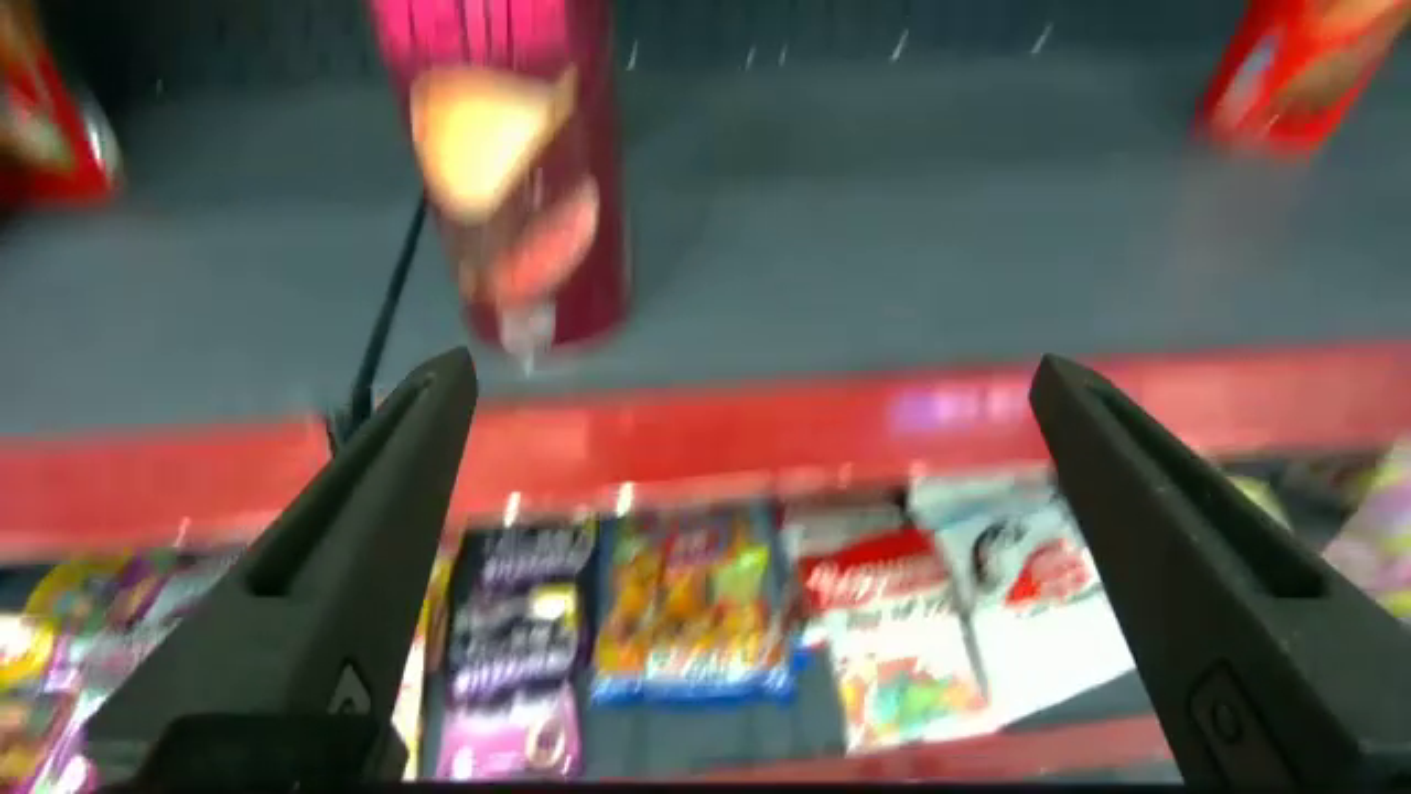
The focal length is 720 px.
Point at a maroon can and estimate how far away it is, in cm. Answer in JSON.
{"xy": [497, 62], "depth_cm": 19.3}
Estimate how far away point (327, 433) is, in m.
0.251
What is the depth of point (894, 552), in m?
0.632
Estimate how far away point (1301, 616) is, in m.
0.076
